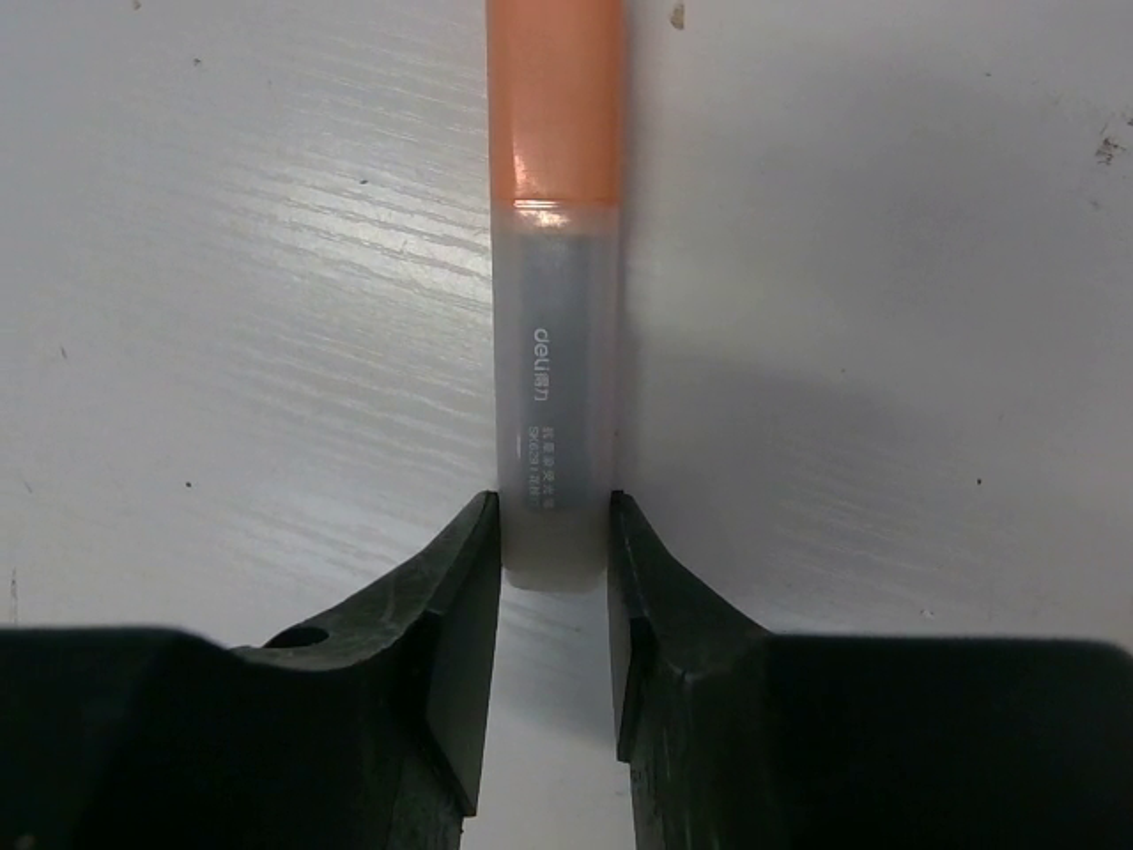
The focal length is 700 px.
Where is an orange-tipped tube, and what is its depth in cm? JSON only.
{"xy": [556, 52], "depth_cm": 11.8}
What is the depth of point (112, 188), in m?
0.142
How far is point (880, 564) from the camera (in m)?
0.144
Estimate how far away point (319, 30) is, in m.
0.131
